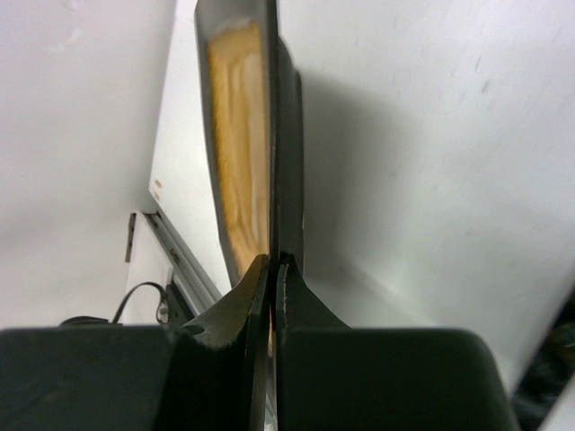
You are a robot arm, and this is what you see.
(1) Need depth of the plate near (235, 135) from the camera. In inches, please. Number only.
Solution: 10.1
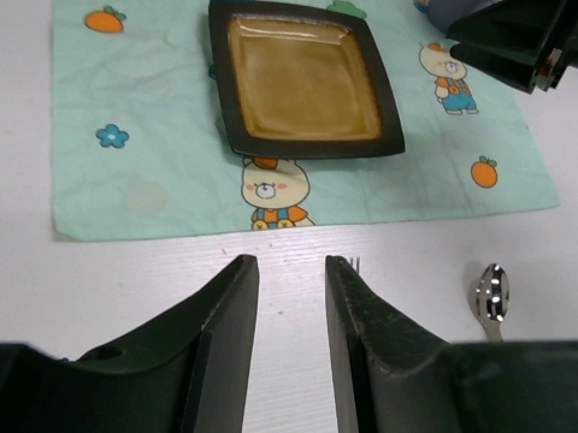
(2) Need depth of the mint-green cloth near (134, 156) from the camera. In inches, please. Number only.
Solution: 16.8
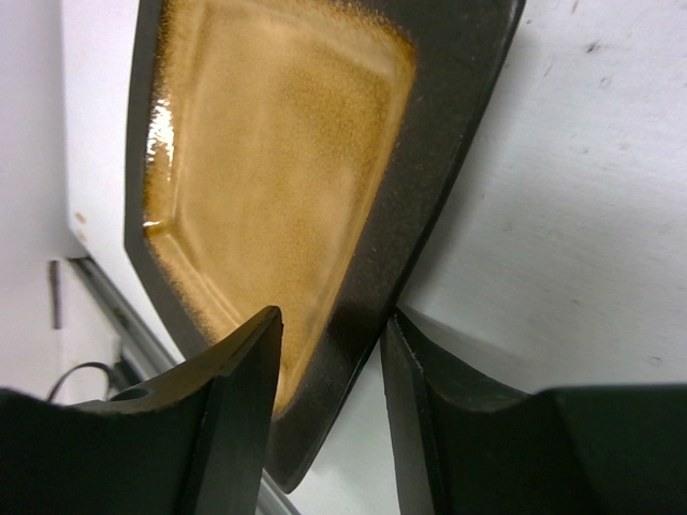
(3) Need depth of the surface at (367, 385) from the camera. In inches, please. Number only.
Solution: 6.3
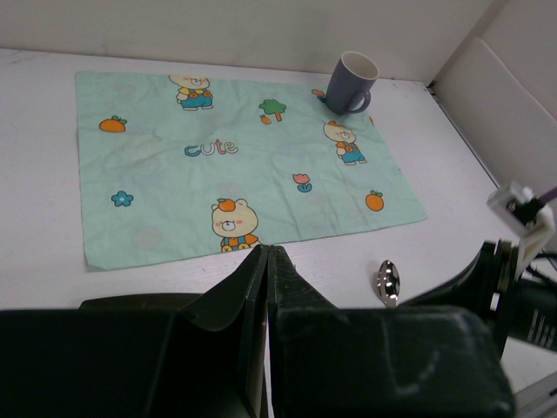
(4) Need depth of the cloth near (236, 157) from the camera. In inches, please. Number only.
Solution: 21.9
